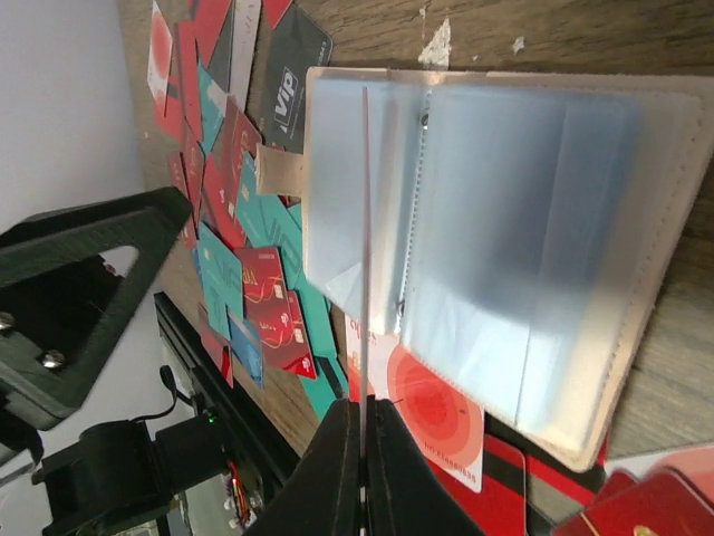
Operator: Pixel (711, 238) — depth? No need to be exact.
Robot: 9 centimetres
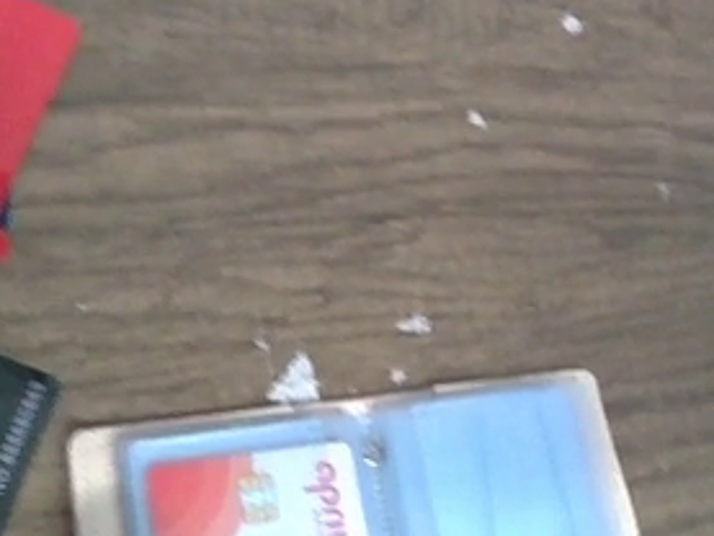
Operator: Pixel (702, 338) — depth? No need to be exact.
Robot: 34 centimetres
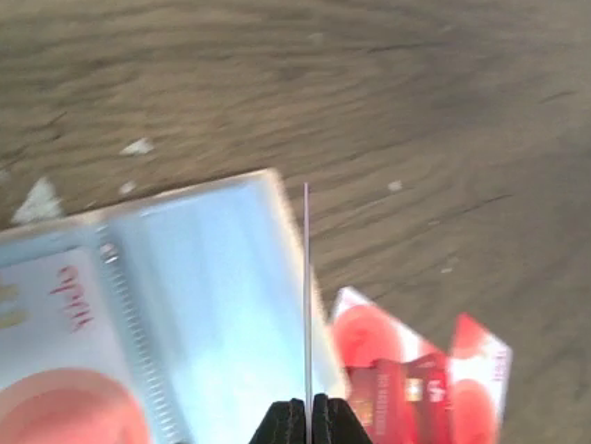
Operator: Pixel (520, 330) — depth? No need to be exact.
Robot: 34 centimetres
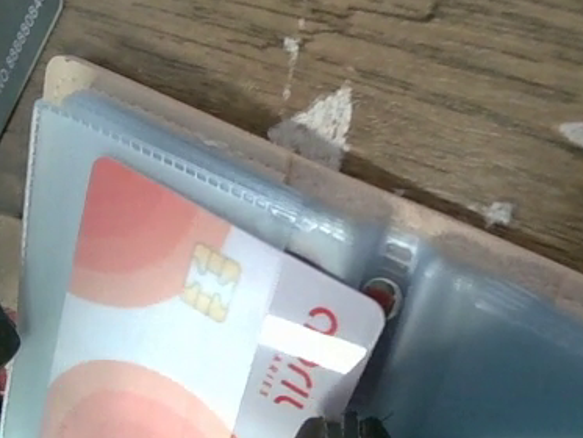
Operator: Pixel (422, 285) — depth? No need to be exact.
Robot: 8 centimetres
